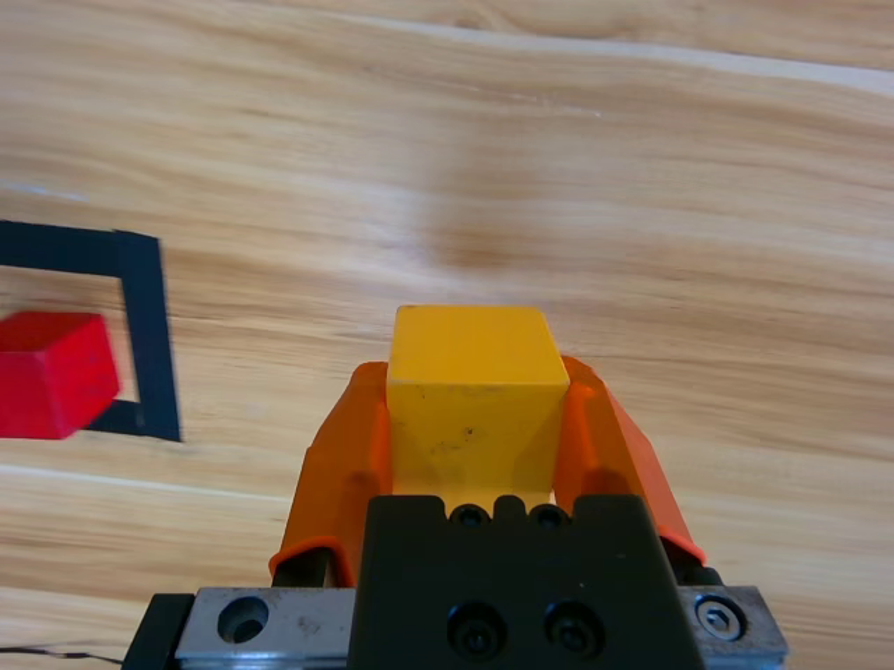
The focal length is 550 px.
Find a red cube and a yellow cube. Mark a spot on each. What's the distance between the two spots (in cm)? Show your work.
Red cube: at (60, 383), depth ≈ 21.5 cm
Yellow cube: at (477, 373), depth ≈ 12.4 cm
Offset in the image plane ≈ 16.0 cm
Depth offset = 21.5 - 12.4 = 9.1 cm
Straight-line distance = √(offset in the image plane² + depth offset²) = √(16.0² + 9.1²) = 18.4 cm
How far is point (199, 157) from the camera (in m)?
0.209
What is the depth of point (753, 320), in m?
0.227
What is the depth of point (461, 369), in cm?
12.5
